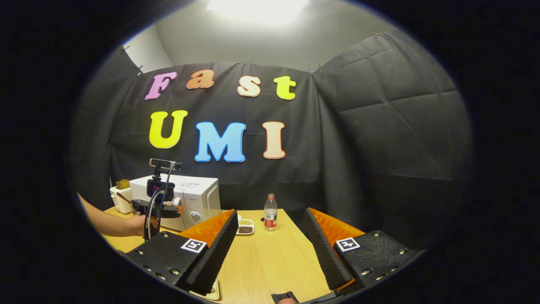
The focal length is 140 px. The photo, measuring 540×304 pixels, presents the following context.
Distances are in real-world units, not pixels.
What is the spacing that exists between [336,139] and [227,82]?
3.100 ft

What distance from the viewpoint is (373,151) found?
1.632 ft

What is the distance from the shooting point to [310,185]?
3.114 ft

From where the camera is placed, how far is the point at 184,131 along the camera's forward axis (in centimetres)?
81.4

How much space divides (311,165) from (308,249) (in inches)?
26.05

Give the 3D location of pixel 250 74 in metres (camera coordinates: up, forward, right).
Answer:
(0.780, 0.945, -0.166)

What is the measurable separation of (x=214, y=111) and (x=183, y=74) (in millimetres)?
585

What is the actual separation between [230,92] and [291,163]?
0.77m

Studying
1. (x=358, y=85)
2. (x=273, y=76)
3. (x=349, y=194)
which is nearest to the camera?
(x=358, y=85)

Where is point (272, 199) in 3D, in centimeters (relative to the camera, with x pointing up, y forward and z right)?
(-22.0, 56.3, 1.0)

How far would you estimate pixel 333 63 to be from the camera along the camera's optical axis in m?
0.67

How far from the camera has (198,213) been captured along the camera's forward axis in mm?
423

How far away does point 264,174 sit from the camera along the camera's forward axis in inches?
36.55

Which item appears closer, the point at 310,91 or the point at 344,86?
the point at 344,86

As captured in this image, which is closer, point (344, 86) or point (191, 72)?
point (344, 86)

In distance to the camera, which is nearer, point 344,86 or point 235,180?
point 344,86

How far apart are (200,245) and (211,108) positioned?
3.284 ft

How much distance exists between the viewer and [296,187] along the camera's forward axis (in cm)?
94.5

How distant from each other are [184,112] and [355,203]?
4.285 feet

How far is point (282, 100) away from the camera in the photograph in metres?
0.98

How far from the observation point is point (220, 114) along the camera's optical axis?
2.893 feet

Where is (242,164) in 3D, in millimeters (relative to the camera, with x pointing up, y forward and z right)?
(-75, 907, -189)

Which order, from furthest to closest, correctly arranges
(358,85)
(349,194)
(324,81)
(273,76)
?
(273,76)
(324,81)
(349,194)
(358,85)
